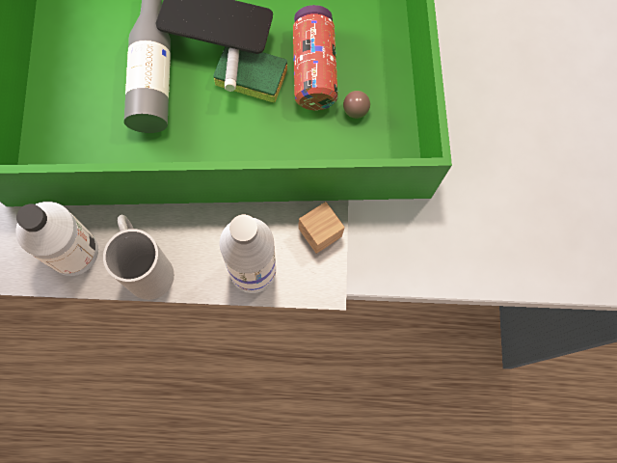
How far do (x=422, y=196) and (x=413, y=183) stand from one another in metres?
0.055

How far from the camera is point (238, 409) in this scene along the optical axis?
158.6 centimetres

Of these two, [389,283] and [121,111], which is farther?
[121,111]

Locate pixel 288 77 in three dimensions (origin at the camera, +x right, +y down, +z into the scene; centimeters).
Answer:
(-3.0, -23.3, 94.7)

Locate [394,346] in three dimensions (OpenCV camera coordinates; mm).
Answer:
(227, 303, 1645)

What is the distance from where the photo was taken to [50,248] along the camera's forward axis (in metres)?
0.744

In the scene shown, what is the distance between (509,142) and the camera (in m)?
0.931

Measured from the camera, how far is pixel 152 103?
864 mm

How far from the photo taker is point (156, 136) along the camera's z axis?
35.86 inches

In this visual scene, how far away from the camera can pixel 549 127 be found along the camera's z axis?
3.083 ft

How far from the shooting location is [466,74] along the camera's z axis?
962mm

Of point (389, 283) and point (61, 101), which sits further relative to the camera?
point (61, 101)

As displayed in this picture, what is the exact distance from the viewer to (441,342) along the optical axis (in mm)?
1652

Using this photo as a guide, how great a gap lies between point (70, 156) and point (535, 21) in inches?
29.30

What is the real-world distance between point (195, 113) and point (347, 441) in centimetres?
99.1

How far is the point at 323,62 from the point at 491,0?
324mm

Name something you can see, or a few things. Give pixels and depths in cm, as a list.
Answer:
- bottle (249, 254): 70.2 cm

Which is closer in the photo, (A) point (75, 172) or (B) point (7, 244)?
(A) point (75, 172)
